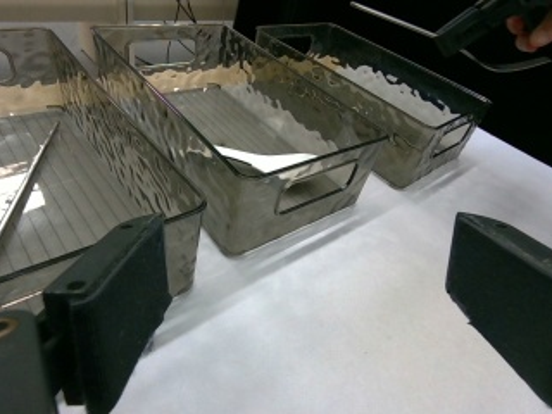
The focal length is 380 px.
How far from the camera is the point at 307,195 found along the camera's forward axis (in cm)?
35.0

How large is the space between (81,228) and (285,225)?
5.83 inches

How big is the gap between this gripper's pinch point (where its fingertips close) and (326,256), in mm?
192

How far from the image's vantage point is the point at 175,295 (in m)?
0.24

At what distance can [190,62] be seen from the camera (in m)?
0.45

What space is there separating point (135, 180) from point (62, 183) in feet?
0.23

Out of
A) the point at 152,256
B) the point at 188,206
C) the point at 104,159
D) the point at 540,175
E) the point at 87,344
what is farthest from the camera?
the point at 540,175

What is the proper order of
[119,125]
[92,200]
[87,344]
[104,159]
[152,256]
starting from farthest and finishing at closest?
[104,159] → [92,200] → [119,125] → [152,256] → [87,344]

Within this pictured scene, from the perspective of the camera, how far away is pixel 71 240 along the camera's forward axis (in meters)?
0.26

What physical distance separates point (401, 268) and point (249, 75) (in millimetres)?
272

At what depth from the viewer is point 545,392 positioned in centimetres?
7.0

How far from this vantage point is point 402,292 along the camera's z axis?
0.29 meters

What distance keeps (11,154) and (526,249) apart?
362 millimetres

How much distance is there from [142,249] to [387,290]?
0.24 meters

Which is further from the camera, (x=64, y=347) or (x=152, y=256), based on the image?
(x=152, y=256)

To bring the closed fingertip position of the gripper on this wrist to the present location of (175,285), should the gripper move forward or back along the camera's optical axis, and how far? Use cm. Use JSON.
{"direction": "forward", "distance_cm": 12.1}

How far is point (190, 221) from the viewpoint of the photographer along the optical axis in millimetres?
201

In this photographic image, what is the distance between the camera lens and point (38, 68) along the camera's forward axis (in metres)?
0.34

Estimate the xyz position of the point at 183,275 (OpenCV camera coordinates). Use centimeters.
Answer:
(-5.8, 4.3, 23.4)

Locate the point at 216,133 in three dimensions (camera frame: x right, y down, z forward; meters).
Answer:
(-0.063, -0.078, 0.401)

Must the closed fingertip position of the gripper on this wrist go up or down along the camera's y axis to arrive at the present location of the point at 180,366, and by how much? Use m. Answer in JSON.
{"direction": "down", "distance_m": 0.083}

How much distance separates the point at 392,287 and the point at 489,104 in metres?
0.28

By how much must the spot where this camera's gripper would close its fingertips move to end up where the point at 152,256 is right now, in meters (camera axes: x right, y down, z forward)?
(-0.039, 0.004, -0.027)

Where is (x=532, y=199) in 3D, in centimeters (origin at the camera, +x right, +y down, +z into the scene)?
(30.5, -0.9, 43.9)

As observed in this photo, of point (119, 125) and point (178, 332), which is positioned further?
point (119, 125)

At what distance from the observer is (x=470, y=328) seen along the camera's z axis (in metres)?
0.27
